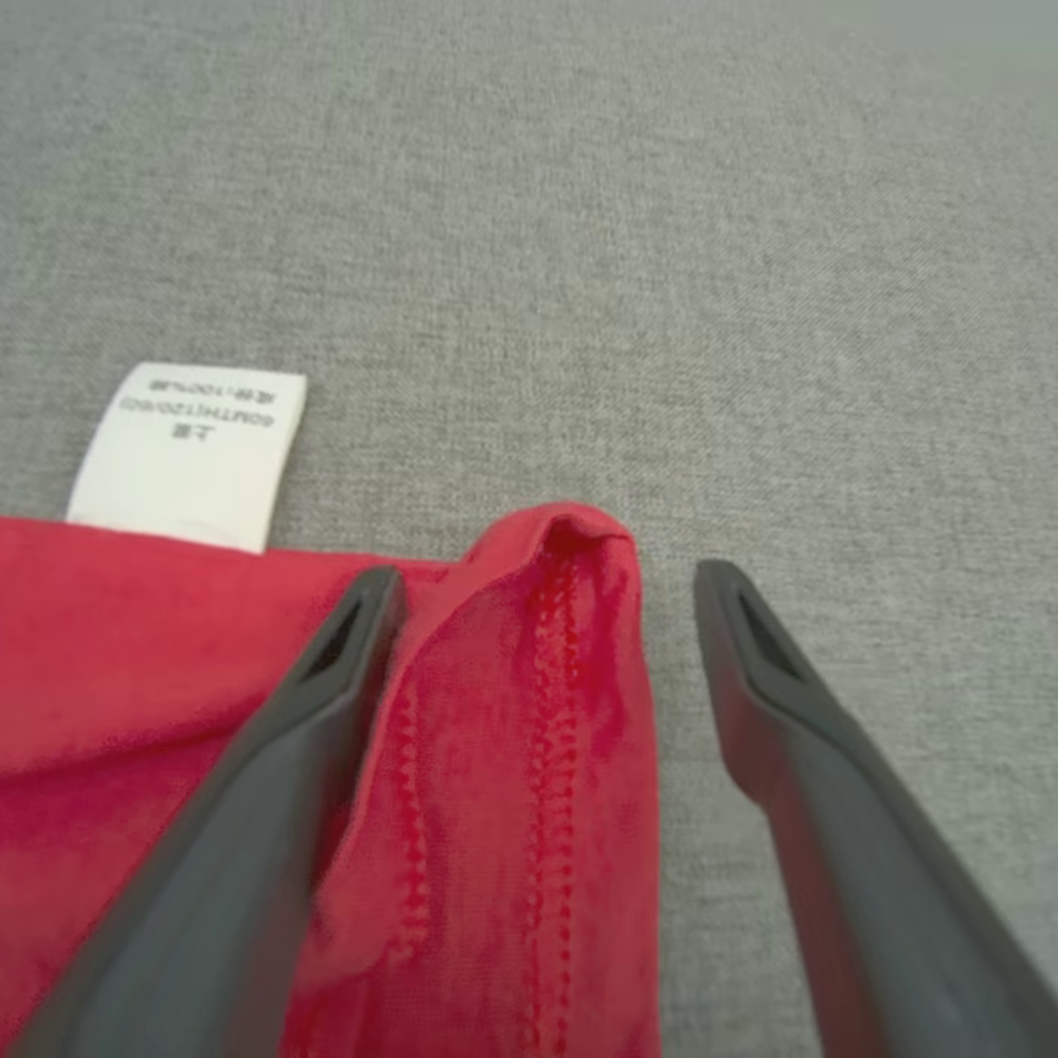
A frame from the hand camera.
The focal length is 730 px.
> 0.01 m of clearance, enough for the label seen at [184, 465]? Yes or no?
no
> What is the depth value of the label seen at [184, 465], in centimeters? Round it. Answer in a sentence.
The estimated depth of the label seen at [184, 465] from the camera is 11 cm.
